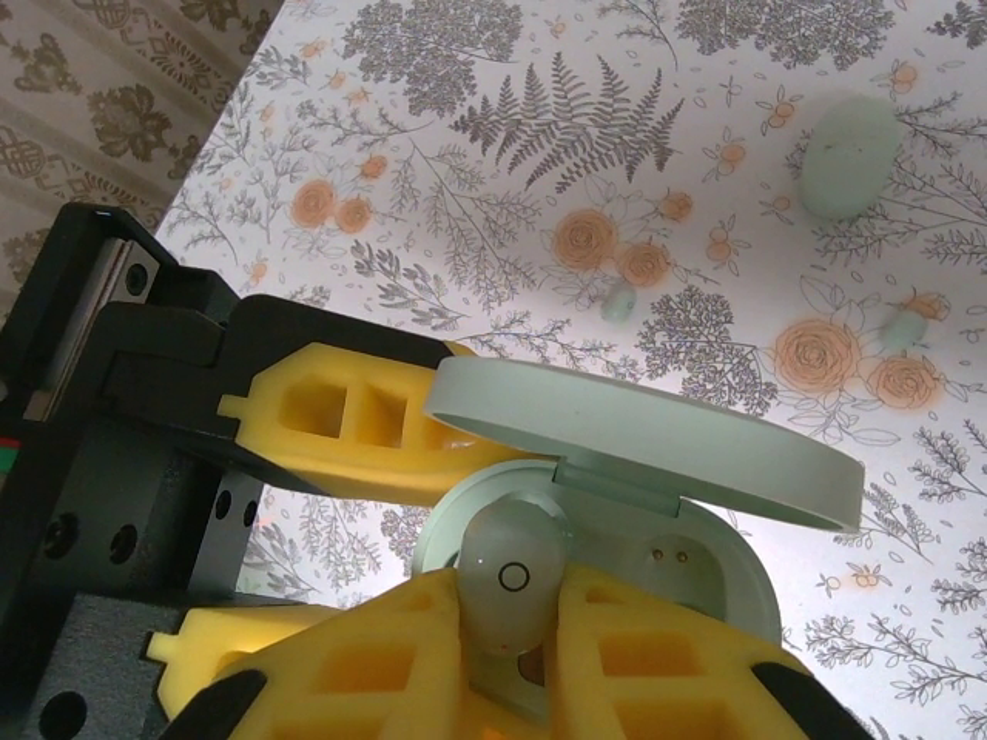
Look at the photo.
**Hit the charging case at 694,571 sideways toward the nearest side edge of the frame. Which way is that, right or left?**
right

**If this photo were flipped left to right, which half would the part of the charging case at 694,571 appear in, left or right?**
left

